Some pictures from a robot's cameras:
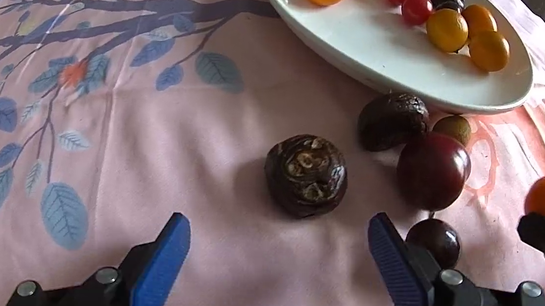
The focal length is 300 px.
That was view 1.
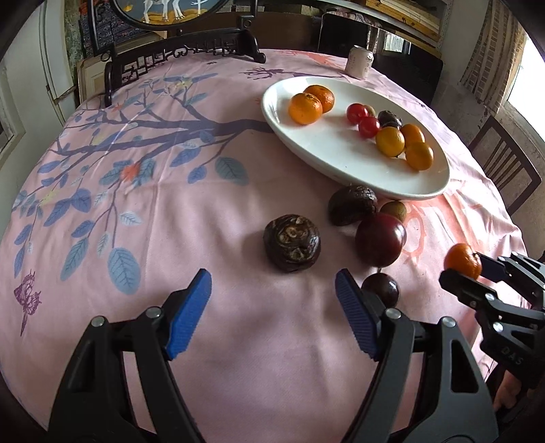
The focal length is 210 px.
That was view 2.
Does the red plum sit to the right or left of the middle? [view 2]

Right

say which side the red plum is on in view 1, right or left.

Right

